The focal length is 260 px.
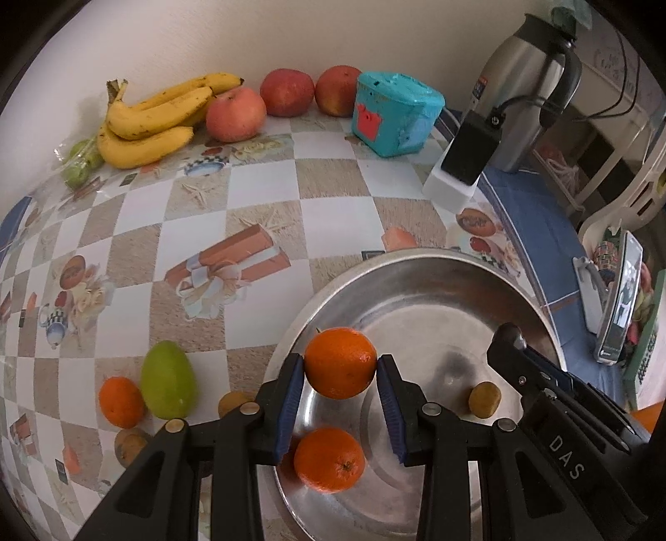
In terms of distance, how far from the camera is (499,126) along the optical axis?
15.4cm

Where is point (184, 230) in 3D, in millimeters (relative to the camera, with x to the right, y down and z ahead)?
(-136, -56, 193)

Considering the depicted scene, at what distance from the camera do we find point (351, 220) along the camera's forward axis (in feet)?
0.699

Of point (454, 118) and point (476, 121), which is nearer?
point (476, 121)

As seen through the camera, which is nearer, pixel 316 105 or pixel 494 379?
pixel 494 379

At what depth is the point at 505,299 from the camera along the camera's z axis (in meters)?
0.175

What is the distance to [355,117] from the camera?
0.247 meters

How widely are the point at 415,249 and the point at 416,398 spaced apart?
0.114m

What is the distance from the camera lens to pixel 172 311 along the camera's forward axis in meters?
0.166

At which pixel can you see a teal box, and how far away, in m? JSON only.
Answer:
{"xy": [396, 112], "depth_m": 0.203}

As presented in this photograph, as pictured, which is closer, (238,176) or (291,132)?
(238,176)

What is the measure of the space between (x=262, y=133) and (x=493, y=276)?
0.967ft

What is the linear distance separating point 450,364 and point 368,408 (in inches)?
2.78

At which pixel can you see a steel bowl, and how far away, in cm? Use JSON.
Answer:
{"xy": [421, 266], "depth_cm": 17.2}

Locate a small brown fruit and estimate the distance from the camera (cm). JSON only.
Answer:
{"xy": [484, 400], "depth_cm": 14.5}

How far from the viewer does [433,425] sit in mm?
67

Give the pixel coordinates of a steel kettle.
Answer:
(525,96)

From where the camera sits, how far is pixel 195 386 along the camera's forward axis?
0.441 ft

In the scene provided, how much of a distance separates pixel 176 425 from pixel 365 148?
30.3 cm

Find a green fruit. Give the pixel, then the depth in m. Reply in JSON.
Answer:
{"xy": [167, 380], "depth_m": 0.118}

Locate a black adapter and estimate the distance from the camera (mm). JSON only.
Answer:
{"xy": [462, 167], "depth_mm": 202}

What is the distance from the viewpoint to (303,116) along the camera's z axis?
28.7 cm

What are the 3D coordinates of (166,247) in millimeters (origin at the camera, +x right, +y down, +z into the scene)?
(-149, -40, 185)
